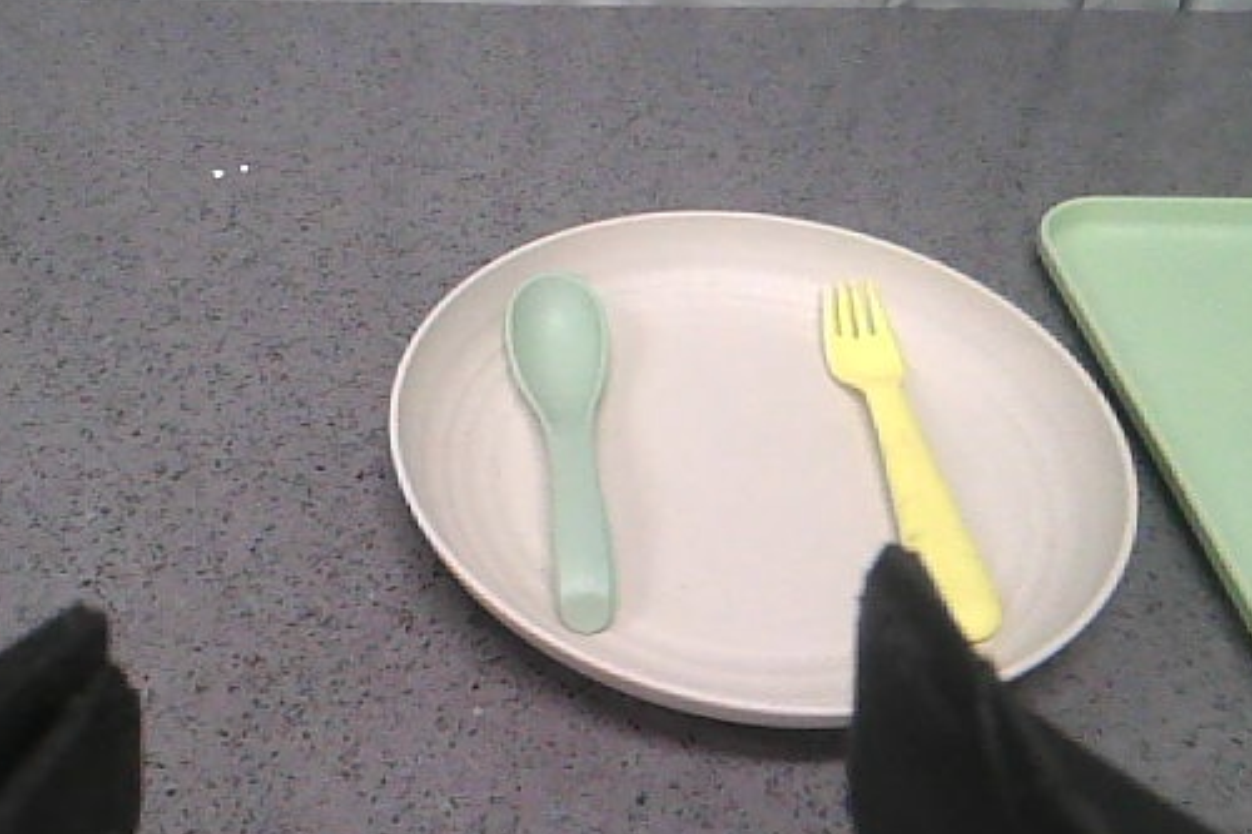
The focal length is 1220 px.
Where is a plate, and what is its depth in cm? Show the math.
Position in the image: (747, 499)
Edges: (396, 469), (1133, 469)
Size in pixels = 1133 - 396 = 737 px
True size ~ 22.0 cm
Distance = focal length * true size / size in pixels = 1220 * 22.0 / 737 = 36.4 cm
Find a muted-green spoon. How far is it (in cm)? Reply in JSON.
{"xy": [557, 336], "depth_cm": 42.7}
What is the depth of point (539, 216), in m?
0.52
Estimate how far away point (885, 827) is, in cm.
10.1
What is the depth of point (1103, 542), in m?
0.35
